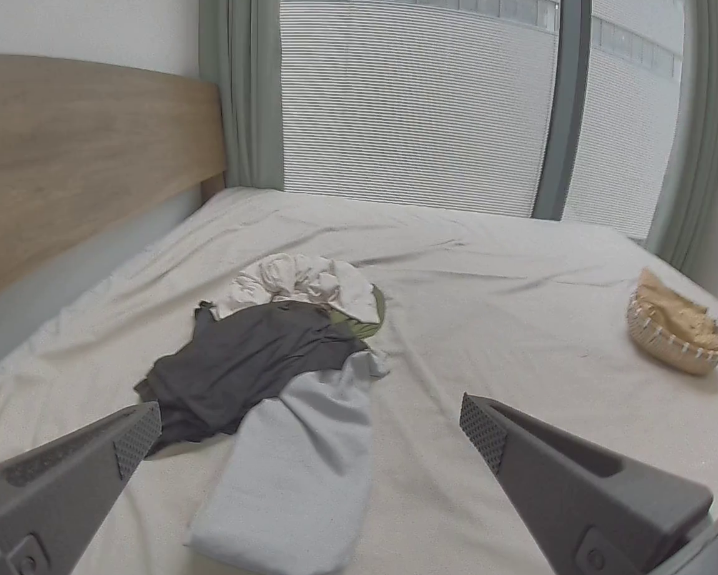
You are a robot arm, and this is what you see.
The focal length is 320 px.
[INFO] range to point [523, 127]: 1.40 m.
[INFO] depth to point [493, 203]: 1.55 m.
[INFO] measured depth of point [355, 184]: 1.47 m.
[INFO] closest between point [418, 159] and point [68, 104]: Point [68, 104].
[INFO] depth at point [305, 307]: 0.56 m.
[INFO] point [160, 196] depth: 0.81 m.
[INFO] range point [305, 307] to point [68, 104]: 0.64 m.
